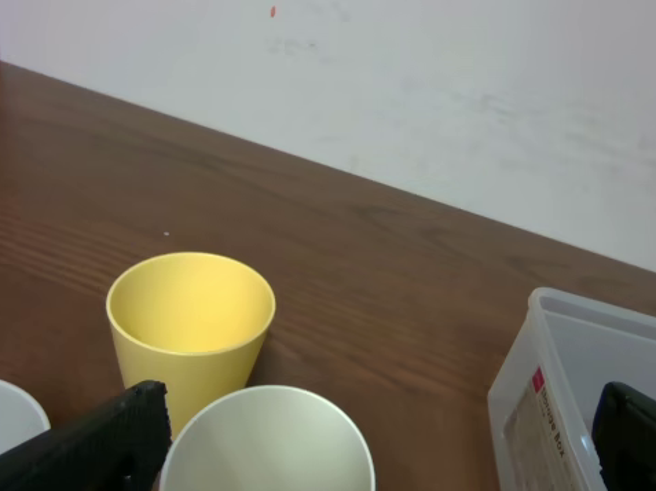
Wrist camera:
### In the camera image, does the white cup @ (x=270, y=442) fail to be on the gripper's right?
A. no B. yes
B.

### If the photo were flipped horizontally, which side would the container @ (x=587, y=344) be on, right or left?
A. left B. right
A.

### To remove the yellow cup @ (x=190, y=300) from the shot by discarding one half, left or right, which half goes?
A. left B. right
A.

### To bring the yellow cup @ (x=190, y=300) to the middle of the view, should the viewport pan right or left?
A. right B. left
B.

